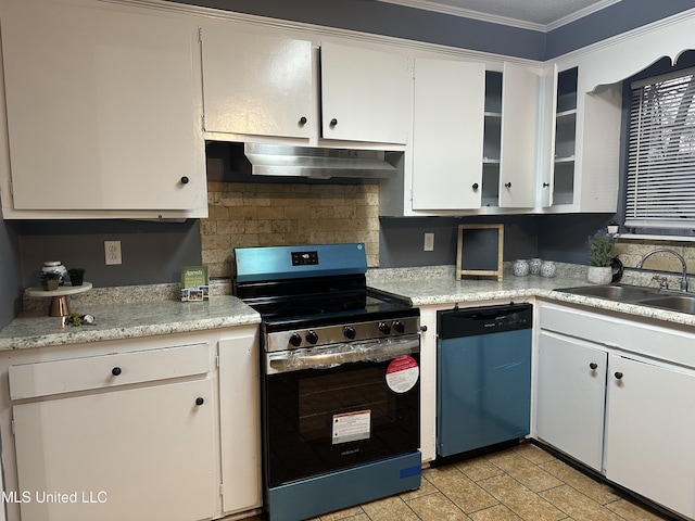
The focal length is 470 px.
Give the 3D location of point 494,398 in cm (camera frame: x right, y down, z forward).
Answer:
(81, 76, 258)

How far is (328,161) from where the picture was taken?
94.0 inches

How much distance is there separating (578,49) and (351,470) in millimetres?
2726

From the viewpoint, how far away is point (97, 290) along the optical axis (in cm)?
227

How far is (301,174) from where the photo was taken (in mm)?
2287

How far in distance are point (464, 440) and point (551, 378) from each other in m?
0.59

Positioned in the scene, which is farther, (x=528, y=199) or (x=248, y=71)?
(x=528, y=199)

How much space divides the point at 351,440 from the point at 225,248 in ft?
3.82

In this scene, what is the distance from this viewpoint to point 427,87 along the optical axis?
2.59 metres

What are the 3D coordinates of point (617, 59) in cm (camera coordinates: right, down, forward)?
(147, -109, 255)

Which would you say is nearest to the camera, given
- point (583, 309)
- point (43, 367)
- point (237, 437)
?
point (43, 367)

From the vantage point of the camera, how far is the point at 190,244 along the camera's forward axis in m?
2.45

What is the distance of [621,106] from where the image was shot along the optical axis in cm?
282

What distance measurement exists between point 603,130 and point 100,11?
2676 millimetres

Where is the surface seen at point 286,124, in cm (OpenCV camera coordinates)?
(-29, -65, 226)

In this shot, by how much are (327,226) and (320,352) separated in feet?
3.02

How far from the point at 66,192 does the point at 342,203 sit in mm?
1410

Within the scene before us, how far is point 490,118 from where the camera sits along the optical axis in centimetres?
285

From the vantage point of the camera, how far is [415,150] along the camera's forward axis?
103 inches

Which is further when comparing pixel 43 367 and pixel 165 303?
pixel 165 303

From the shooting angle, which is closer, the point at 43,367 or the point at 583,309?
the point at 43,367

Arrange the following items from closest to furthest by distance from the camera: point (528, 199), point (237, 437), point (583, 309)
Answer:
point (237, 437), point (583, 309), point (528, 199)

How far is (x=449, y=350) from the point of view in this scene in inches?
96.3
